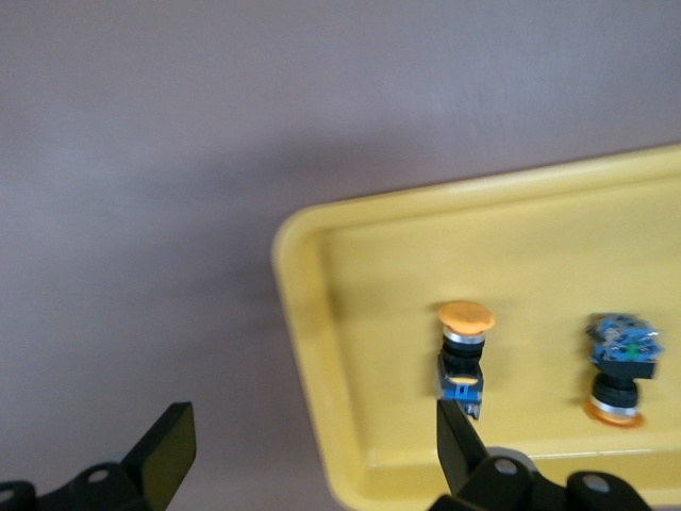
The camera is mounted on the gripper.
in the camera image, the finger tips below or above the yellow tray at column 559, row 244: Below.
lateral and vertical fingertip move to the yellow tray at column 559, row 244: Right 0.16 metres, up 0.05 metres.
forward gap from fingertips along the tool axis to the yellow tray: 0.13 metres.
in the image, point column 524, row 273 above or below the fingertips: Above.
